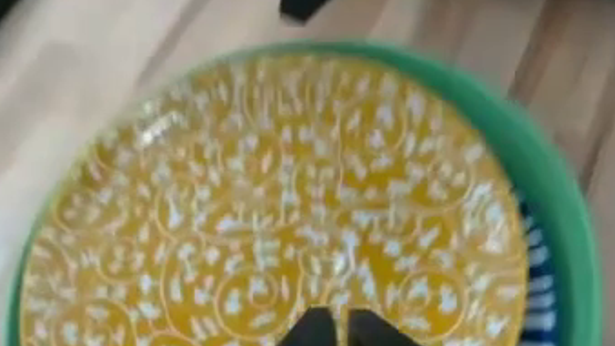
Operator: Which one is deeper in the image, the spot at pixel <79, 250> or the spot at pixel <248, 15>?
Options: the spot at pixel <248, 15> | the spot at pixel <79, 250>
Robot: the spot at pixel <248, 15>
Operator: distance camera the spot at pixel <441, 212>
Options: 25 cm | 14 cm
Robot: 25 cm
Operator: Please compute the straight-line distance between the spot at pixel <248, 15> and the spot at pixel <79, 250>.
Options: 7 cm | 9 cm | 19 cm | 13 cm
Robot: 19 cm
Operator: Let me know the depth of the spot at pixel <388, 59>.
Options: 48 cm | 17 cm | 29 cm
Robot: 29 cm
